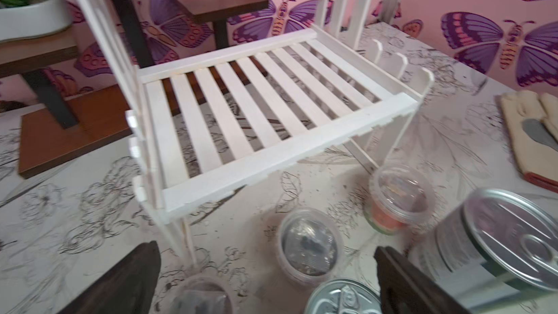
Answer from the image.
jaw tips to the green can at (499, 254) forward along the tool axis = 4.9 cm.
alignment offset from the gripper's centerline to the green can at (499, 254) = 17.4 cm to the right and 6.7 cm down.
